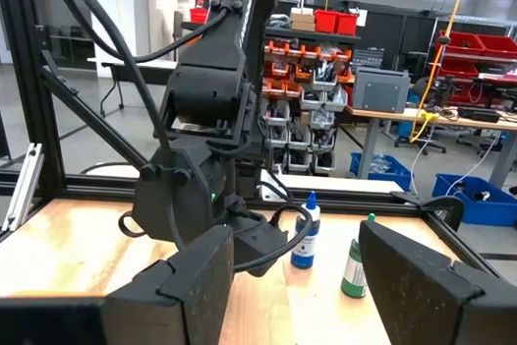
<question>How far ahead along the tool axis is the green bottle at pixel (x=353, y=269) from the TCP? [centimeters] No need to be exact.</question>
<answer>24 centimeters.</answer>
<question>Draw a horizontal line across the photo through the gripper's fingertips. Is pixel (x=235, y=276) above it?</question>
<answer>No.</answer>
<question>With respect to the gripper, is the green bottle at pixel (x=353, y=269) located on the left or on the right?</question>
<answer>Right.</answer>
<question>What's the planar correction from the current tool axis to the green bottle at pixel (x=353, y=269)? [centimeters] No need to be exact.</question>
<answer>10 centimeters right; 20 centimeters down.</answer>
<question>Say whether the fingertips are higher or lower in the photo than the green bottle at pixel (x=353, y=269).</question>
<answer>Higher.</answer>
